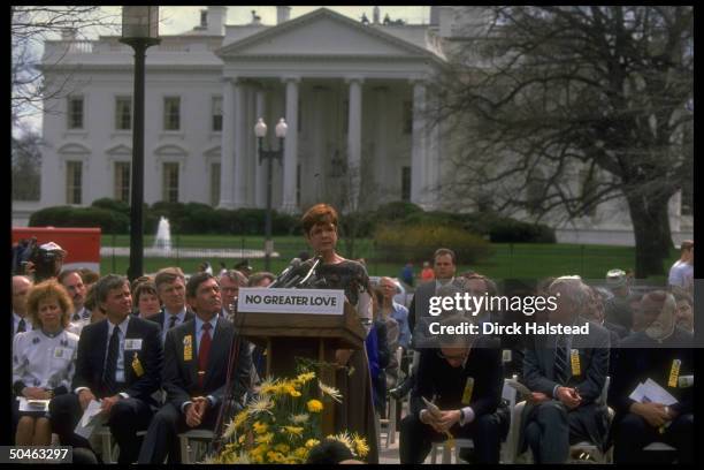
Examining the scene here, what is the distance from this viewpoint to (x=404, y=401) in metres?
23.4

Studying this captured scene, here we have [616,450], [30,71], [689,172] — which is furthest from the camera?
[689,172]

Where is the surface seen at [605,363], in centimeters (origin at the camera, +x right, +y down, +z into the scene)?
(179, 90, 1721)

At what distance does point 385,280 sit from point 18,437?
33.3 ft

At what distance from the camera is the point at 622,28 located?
77.7 metres

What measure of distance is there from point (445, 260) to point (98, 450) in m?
5.61

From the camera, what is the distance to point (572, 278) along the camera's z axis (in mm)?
17442

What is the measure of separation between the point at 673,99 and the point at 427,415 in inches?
1928

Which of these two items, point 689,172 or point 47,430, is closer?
point 47,430

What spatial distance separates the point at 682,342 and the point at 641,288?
7.41 ft

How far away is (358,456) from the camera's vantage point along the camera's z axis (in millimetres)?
14315

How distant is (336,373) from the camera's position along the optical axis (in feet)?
49.5

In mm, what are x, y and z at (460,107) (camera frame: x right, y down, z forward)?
(3562, -4165, 79983)

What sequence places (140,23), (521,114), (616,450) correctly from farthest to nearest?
(521,114)
(140,23)
(616,450)

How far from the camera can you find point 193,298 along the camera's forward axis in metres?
18.4

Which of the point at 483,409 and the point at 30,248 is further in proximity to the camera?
the point at 30,248

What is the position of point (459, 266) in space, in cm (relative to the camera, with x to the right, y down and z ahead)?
(343, 101, 7784)

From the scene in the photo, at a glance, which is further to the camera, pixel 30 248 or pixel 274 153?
pixel 274 153

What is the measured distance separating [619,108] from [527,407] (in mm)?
57826

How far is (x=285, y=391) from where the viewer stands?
14.1 metres

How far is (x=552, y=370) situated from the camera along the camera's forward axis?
57.0 ft

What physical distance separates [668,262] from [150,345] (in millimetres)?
61693

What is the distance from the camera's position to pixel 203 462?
15.9m
